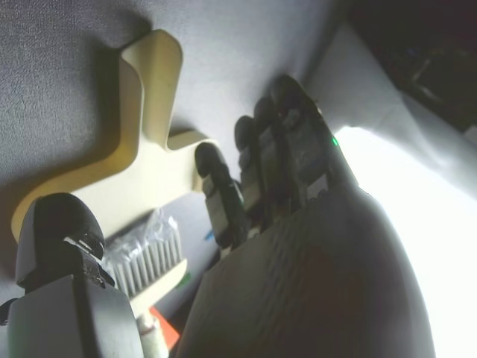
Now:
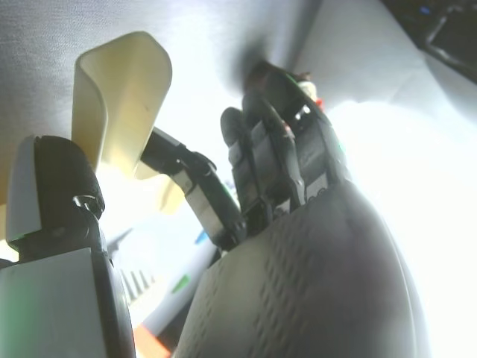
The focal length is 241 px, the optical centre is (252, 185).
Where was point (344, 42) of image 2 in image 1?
[342, 80]
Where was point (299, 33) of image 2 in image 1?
[308, 71]
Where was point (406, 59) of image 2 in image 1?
[388, 97]
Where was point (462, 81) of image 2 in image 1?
[429, 116]
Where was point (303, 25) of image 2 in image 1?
[312, 65]
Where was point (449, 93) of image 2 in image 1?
[420, 125]
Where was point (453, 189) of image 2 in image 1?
[424, 201]
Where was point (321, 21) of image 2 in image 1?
[325, 63]
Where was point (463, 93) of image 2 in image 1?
[430, 125]
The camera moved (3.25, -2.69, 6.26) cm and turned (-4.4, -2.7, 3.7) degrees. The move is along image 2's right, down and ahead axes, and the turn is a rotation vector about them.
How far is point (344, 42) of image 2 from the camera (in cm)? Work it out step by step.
Same point in image 1: (342, 80)
Lens distortion: small
Corrected for the turn = (342, 80) rotated by (4.4, 2.7, -3.7) degrees = (351, 49)
Shift in x = 351 - 344 = 7 px, too small to triangulate
Depth by eye ≈ 27.2 cm
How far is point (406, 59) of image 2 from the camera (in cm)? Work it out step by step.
Same point in image 1: (388, 97)
Lens distortion: small
Corrected for the turn = (388, 97) rotated by (4.4, 2.7, -3.7) degrees = (401, 63)
Shift in x = 401 - 406 = -5 px, too small to triangulate
Depth by eye ≈ 24.4 cm
